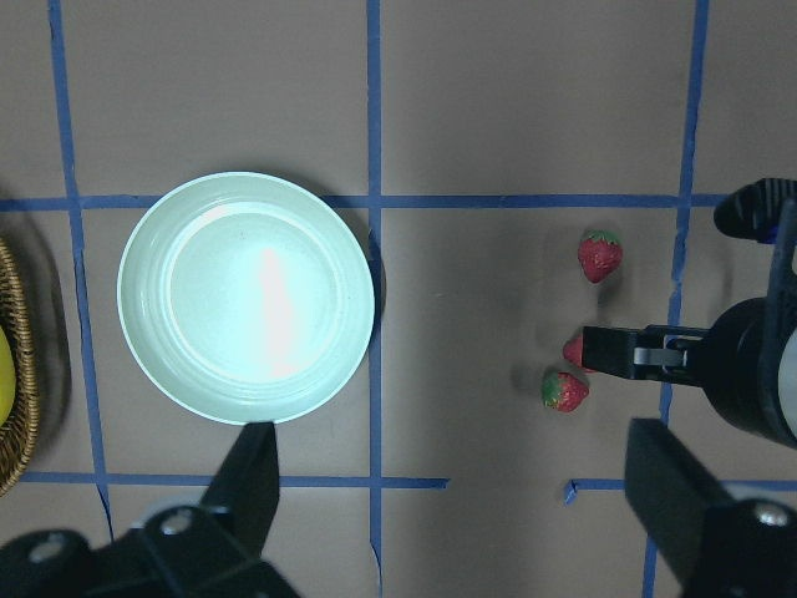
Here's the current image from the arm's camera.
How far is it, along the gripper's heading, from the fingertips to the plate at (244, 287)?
About 30.4 centimetres
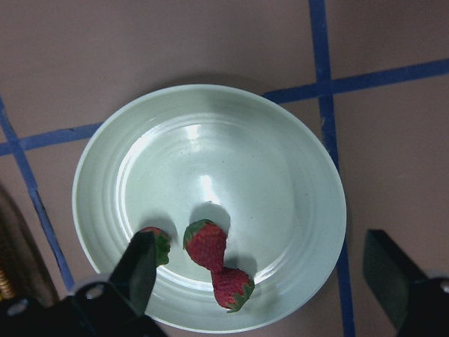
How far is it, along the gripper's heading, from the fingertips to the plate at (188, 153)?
About 10.2 centimetres
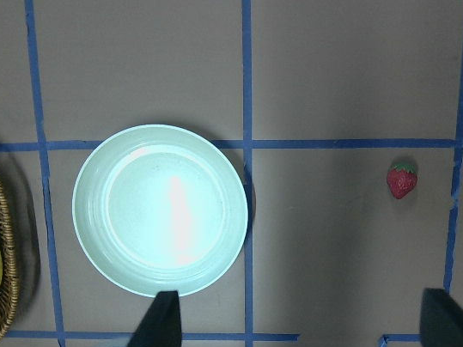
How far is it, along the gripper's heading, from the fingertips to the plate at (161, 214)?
About 30.6 centimetres
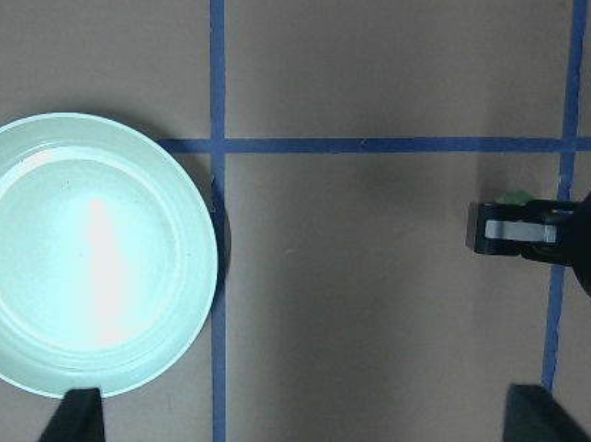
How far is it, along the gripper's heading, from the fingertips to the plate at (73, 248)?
About 30.7 centimetres
